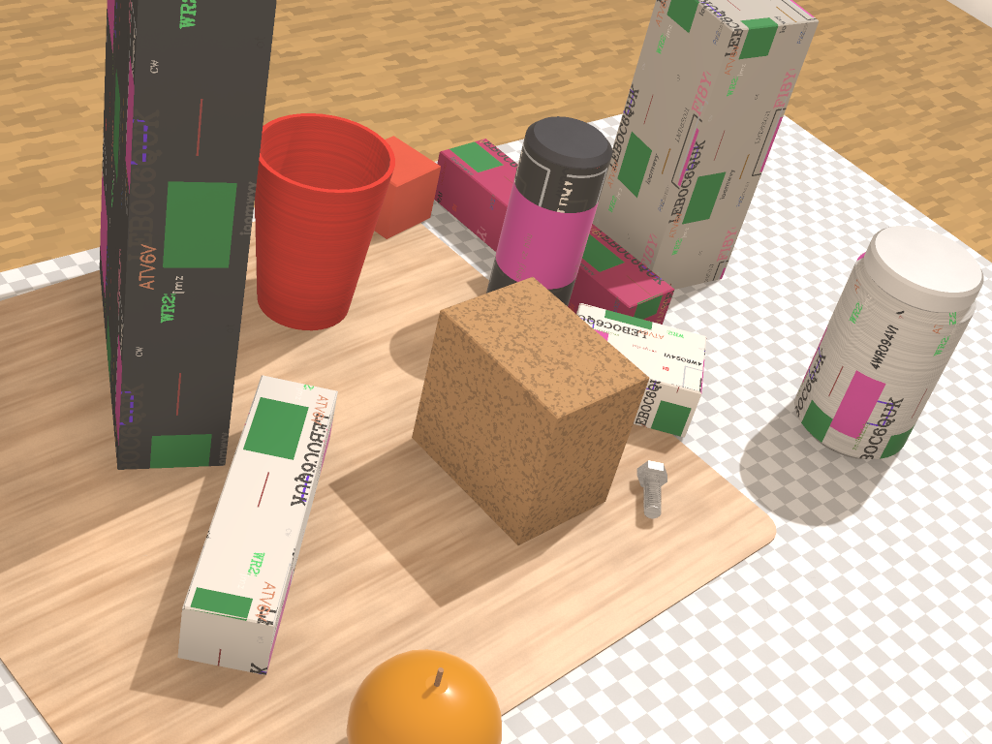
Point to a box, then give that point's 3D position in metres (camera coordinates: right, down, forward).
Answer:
(699, 131), at (0.127, -0.150, 0.896)

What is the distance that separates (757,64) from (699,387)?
203 mm

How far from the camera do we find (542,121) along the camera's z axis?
86.0 cm

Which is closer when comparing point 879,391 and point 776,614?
point 776,614

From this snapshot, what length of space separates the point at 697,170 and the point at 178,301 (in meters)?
0.37

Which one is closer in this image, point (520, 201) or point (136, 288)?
point (136, 288)

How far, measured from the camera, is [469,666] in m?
0.64

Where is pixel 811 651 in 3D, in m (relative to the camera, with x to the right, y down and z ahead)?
(0.168, 0.149, 0.766)

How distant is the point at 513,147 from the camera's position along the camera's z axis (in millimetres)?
1093

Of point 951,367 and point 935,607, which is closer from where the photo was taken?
point 935,607

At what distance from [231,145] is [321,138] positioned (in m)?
0.22

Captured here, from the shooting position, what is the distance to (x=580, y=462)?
0.77m

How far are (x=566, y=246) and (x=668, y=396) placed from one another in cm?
11.0

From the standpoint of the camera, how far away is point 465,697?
621 mm

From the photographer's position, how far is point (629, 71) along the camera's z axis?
9.879ft

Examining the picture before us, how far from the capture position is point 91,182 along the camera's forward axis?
234.3 cm

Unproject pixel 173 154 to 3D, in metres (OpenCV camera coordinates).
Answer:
(-0.143, -0.097, 0.642)

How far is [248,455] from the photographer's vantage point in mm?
737
